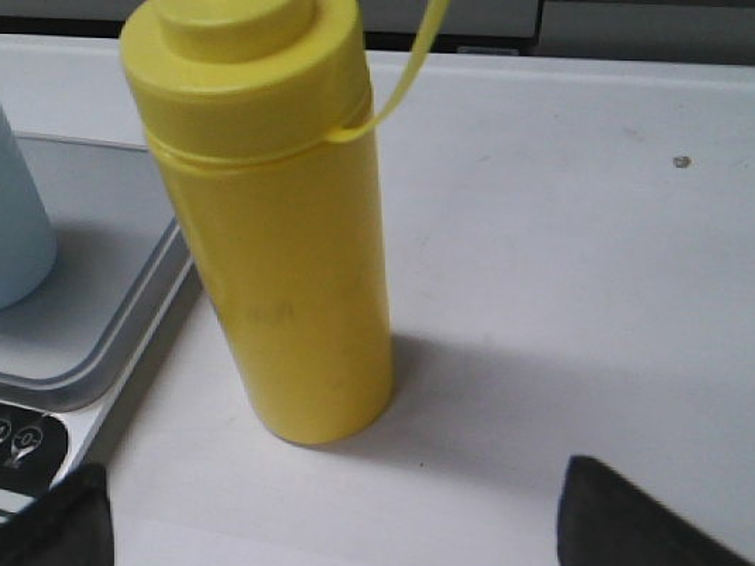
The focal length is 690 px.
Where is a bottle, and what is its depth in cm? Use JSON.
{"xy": [250, 88], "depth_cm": 15.2}
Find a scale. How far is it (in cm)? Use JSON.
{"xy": [3, 395], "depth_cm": 28.3}
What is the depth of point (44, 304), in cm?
29.3
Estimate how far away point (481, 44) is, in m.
0.45
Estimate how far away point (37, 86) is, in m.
0.47
